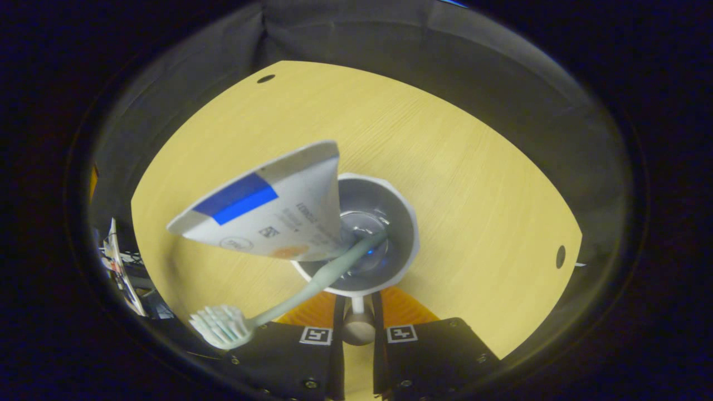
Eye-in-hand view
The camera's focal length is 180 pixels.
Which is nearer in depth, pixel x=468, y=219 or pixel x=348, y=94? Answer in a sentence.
Pixel x=468, y=219 is in front.
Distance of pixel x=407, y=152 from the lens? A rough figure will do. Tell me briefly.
231 mm.
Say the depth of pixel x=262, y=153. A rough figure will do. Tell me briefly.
Close to 244 mm.
